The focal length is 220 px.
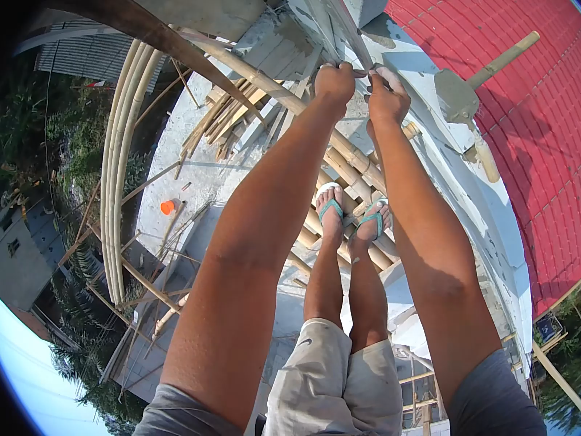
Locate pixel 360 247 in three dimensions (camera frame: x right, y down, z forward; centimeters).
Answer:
(25.7, 10.9, 79.5)

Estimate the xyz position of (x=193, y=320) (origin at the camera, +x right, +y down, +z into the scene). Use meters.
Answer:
(-0.078, 0.079, 0.149)

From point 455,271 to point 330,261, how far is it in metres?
0.512

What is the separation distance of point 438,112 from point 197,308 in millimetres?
487

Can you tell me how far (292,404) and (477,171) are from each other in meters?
0.652

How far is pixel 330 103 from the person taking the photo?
0.283 meters

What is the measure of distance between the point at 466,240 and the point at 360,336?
1.268 ft

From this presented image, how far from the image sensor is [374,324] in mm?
487

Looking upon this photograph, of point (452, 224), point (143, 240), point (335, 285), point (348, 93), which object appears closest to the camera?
point (452, 224)

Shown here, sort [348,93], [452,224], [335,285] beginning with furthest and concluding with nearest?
[335,285]
[348,93]
[452,224]

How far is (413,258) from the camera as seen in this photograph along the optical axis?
246 mm

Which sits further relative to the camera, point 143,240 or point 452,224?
point 143,240

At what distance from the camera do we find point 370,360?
419 millimetres

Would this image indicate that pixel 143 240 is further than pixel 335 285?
Yes

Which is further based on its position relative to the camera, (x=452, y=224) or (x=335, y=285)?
(x=335, y=285)

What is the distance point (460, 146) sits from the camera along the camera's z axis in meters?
0.352

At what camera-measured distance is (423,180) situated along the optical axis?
0.853ft

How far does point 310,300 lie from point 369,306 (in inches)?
6.52

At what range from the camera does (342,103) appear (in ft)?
0.993

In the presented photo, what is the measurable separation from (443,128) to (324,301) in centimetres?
50.4

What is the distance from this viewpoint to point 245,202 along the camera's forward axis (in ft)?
0.693

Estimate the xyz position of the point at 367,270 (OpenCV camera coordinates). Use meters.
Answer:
(0.254, 0.174, 0.695)

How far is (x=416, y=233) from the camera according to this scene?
0.243m
